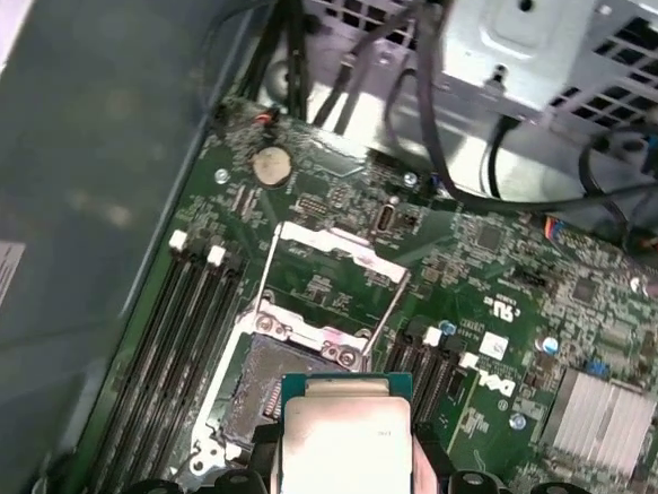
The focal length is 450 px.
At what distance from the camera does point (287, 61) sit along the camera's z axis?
0.846 feet

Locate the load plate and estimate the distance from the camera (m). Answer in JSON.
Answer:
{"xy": [340, 258], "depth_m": 0.240}

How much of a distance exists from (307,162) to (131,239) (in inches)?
3.86

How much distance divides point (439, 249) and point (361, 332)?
0.061 metres

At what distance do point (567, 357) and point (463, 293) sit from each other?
2.60 inches

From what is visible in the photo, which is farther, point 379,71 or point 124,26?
point 379,71

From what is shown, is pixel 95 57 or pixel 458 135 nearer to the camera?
pixel 95 57

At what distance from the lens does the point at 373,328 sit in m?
0.237

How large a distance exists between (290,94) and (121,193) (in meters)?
0.117

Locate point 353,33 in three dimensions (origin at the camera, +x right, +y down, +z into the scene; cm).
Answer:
(1.4, -12.2, 26.0)

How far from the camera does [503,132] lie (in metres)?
0.254

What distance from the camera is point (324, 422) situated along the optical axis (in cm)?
14.5

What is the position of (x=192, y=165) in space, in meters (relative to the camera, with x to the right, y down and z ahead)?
(-0.074, -0.044, 0.243)

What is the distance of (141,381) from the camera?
0.755 ft

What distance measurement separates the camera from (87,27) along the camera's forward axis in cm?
12.2

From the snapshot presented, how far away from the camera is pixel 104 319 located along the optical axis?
20.9 cm

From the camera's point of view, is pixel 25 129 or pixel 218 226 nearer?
pixel 25 129

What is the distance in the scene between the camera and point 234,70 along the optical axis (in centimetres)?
25.0
